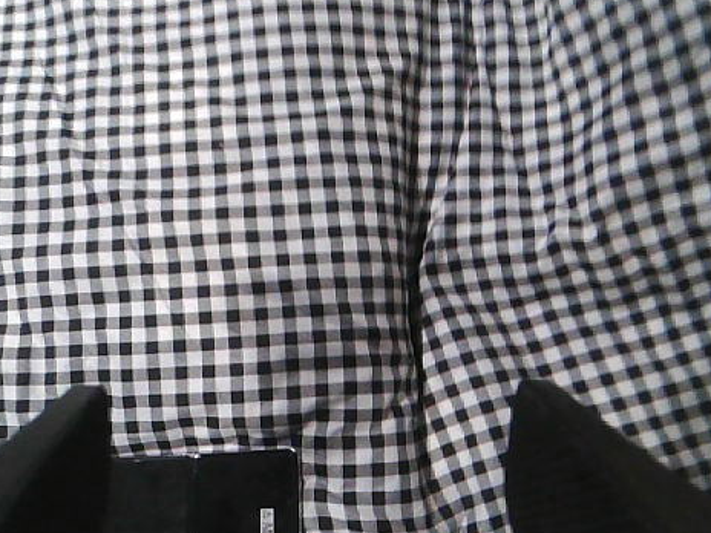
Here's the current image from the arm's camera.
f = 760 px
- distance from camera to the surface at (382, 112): 0.631 m
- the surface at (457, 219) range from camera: 0.644 m
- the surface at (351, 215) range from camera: 0.590 m
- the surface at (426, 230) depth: 0.651 m
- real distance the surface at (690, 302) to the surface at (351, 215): 0.271 m
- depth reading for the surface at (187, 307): 0.573 m
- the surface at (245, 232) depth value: 0.580 m
